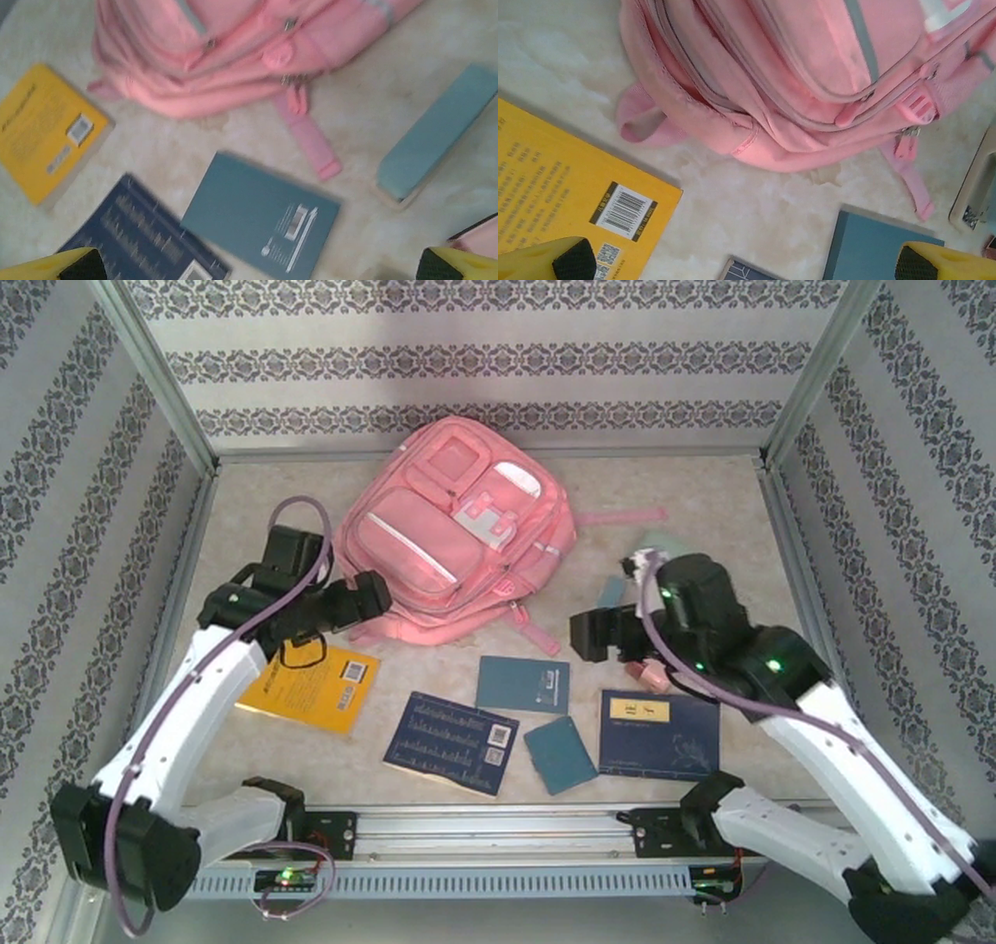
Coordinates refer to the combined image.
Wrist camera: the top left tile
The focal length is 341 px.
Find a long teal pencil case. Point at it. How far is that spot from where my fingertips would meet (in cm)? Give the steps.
Where the fingertips would meet: at (262, 264), depth ≈ 9.3 cm
Long teal pencil case: at (439, 132), depth ≈ 27.9 cm
Ahead = object depth − fingertip depth = 27.9 − 9.3 = 18.6 cm
Right of the fingertips ≈ 14.8 cm
Down from the fingertips ≈ -3.8 cm
Straight-line distance = √(ahead² + right² + down²) = √(18.6² + 14.8² + (-3.8)²) = 24.1 cm
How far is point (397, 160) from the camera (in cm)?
28.1
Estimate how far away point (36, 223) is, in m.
0.449
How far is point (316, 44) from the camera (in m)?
0.365
